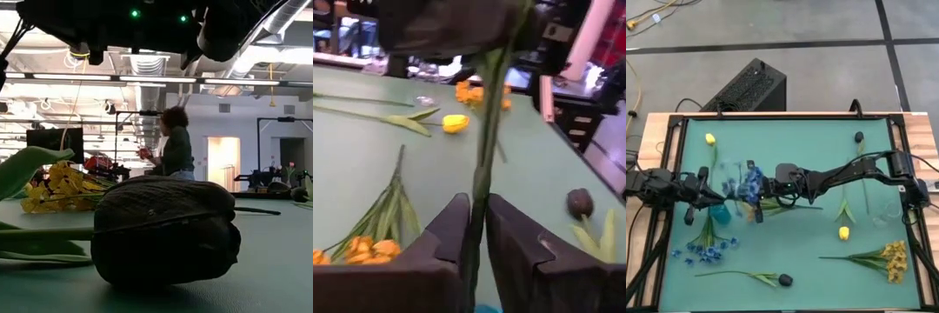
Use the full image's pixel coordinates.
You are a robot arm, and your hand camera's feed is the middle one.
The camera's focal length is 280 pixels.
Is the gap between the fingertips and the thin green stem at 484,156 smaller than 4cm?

yep

